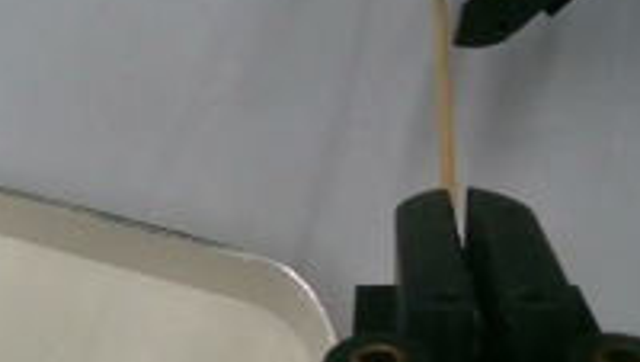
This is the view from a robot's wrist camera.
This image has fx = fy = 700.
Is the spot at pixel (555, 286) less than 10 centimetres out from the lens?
yep

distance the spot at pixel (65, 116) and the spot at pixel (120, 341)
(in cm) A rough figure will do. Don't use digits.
seven centimetres

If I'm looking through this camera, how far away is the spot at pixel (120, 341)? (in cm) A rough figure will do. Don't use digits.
eighteen centimetres

